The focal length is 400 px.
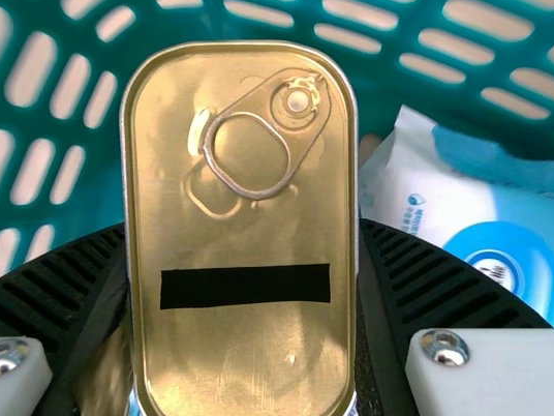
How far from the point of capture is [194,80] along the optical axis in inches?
3.92

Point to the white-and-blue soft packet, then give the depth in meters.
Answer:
(504, 221), 0.129 meters

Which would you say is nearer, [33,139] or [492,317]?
[492,317]

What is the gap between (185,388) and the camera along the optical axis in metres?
0.102

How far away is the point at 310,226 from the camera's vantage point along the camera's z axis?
102 millimetres

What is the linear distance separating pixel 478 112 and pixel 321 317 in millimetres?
113

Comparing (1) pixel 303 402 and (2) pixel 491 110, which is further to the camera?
(2) pixel 491 110

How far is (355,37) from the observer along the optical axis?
0.144 meters

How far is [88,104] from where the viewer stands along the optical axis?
5.72 inches

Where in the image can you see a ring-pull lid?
(241, 365)

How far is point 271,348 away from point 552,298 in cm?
9.4

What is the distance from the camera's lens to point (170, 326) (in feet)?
0.332

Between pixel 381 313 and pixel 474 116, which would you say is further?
pixel 474 116

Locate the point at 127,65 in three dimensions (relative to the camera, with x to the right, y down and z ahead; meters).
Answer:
(-0.059, -0.056, 0.158)

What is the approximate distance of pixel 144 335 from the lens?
0.331 ft

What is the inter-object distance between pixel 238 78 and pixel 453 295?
0.234ft

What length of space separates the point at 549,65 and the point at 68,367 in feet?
0.495

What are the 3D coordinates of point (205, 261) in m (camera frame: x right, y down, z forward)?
(-0.018, 0.013, 0.101)

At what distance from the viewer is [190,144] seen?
3.95 inches
